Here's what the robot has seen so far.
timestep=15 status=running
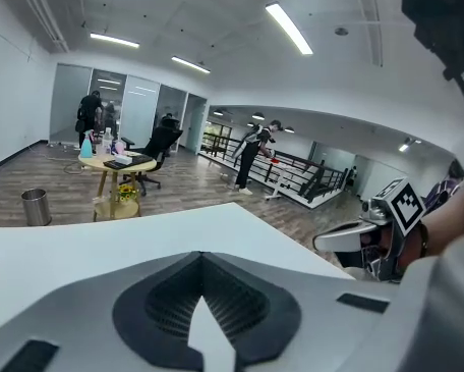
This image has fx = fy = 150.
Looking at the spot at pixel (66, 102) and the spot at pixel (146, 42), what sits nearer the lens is the spot at pixel (66, 102).
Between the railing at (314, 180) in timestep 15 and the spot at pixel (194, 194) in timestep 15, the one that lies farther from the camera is the railing at (314, 180) in timestep 15.
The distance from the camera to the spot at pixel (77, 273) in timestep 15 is 0.17 m.
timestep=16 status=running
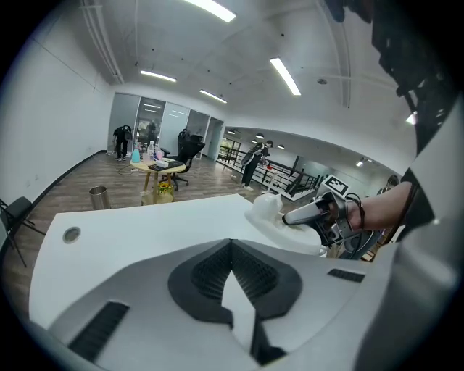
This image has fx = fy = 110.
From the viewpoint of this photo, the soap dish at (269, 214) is 0.18 m away.
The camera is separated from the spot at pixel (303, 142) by 4.76 m.
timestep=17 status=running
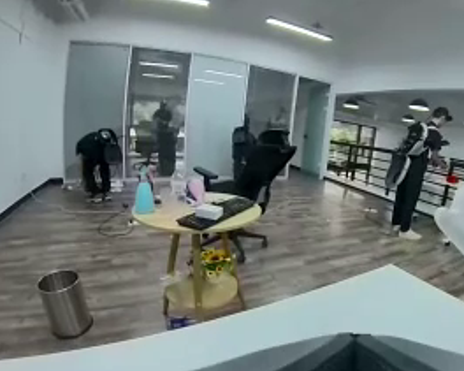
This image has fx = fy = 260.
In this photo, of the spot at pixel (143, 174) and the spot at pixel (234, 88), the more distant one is the spot at pixel (234, 88).
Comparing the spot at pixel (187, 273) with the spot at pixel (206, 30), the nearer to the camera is the spot at pixel (187, 273).
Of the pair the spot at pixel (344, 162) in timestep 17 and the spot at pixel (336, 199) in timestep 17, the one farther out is the spot at pixel (344, 162) in timestep 17.
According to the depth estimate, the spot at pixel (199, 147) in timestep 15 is 5.62 m from the camera.
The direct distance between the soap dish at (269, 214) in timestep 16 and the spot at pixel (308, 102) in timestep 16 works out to 4.32 m.
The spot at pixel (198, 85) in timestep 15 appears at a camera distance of 4.81 m.
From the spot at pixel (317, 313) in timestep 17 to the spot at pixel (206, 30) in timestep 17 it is 5.44 m.
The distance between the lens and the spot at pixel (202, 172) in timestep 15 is 3.81 m.
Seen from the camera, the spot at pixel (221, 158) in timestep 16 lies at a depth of 5.82 m.
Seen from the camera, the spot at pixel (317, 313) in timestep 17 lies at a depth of 0.47 m.
